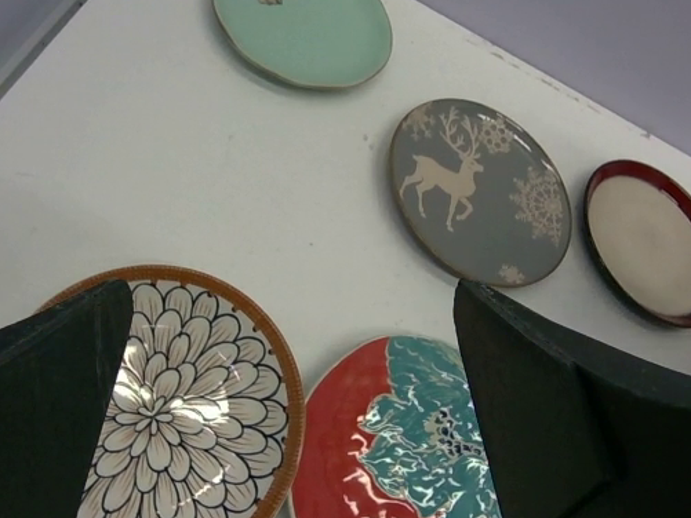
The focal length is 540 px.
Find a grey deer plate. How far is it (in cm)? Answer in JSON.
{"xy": [482, 197], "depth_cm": 54.6}
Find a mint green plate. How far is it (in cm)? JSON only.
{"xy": [295, 10], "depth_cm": 56.8}
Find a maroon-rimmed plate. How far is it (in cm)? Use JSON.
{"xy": [654, 241], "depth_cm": 59.8}
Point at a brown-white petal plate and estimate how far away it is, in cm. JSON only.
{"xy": [196, 455], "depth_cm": 35.9}
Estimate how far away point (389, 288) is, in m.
0.469
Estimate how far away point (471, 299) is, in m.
0.137
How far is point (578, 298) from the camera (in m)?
0.535
